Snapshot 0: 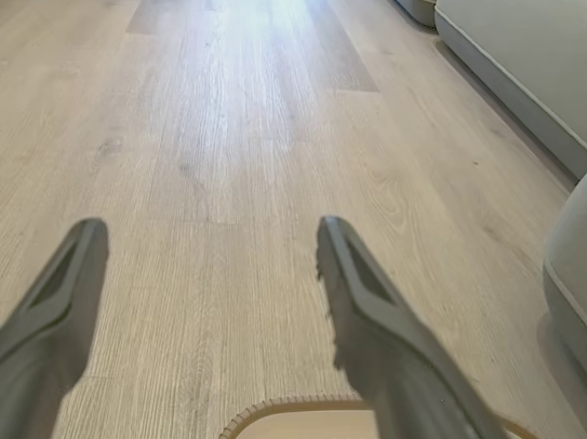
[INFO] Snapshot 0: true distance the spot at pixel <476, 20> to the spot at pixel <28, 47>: 1.2 m
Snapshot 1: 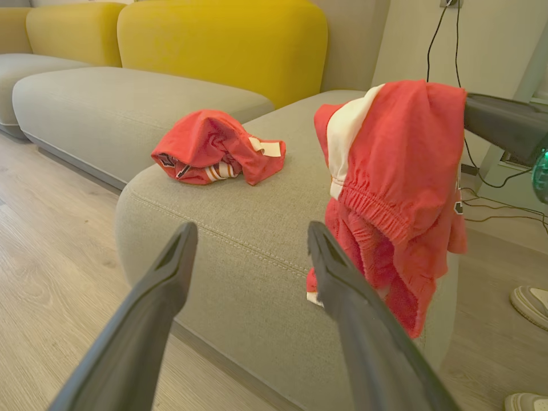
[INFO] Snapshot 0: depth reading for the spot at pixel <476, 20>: 1.5 m
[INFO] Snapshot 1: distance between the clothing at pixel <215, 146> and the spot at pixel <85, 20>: 1.8 m
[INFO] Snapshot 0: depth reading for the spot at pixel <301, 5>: 2.0 m
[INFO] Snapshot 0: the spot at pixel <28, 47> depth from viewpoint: 1.4 m
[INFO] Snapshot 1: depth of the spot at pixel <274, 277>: 0.4 m
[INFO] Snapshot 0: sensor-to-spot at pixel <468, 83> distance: 1.5 m
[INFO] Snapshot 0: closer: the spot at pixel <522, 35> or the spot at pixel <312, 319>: the spot at pixel <312, 319>
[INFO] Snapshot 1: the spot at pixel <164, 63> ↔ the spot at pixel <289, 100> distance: 0.7 m
